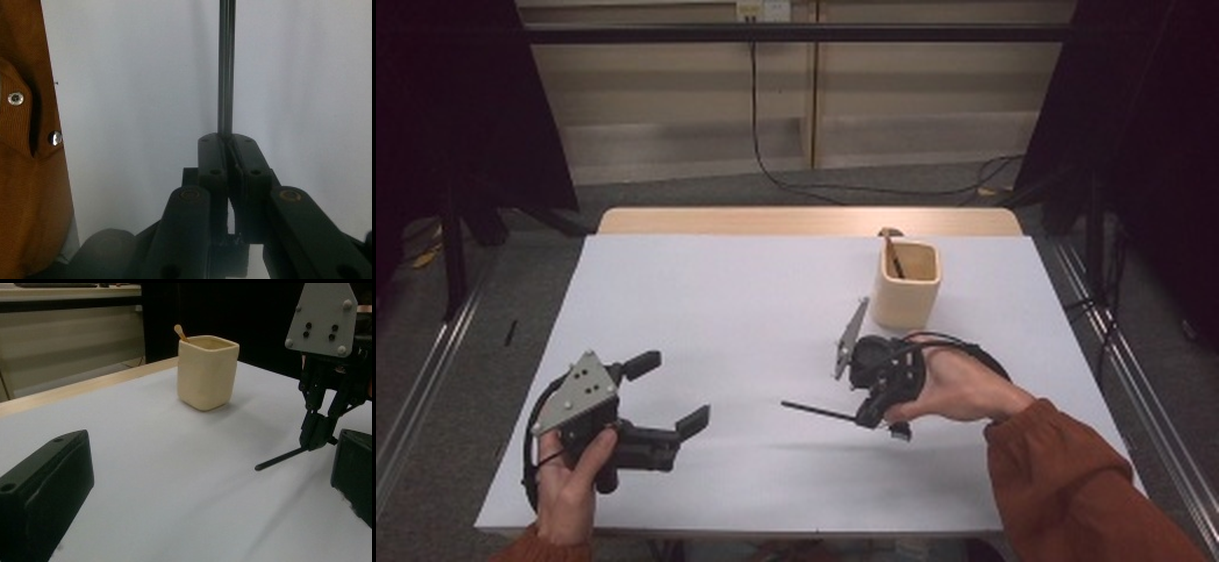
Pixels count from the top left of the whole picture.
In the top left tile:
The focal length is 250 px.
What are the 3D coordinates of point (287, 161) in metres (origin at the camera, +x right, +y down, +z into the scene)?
(0.064, 0.013, 0.155)

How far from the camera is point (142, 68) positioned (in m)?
0.167

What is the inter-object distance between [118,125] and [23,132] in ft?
0.368

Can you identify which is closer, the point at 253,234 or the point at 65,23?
the point at 253,234

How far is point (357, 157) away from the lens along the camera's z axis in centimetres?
14.7

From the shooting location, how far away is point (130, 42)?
167 millimetres

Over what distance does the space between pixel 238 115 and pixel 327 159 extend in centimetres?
6.1

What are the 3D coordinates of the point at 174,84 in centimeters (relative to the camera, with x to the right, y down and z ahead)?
(-0.7, -3.6, 16.4)

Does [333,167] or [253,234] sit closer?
[253,234]

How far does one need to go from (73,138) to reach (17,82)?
98 mm

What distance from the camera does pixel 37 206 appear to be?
249 mm

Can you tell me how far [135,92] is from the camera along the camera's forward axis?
6.65 inches

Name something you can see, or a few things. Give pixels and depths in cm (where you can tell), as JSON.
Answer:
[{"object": "sleeve", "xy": [1, 175], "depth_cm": 24.2}, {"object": "stick", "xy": [224, 70]}]

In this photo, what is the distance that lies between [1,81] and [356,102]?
10.98 inches

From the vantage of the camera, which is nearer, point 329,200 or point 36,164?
point 329,200

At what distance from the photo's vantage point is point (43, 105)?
9.88 inches

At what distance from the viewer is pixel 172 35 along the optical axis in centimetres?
16.2

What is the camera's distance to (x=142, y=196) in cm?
17.4
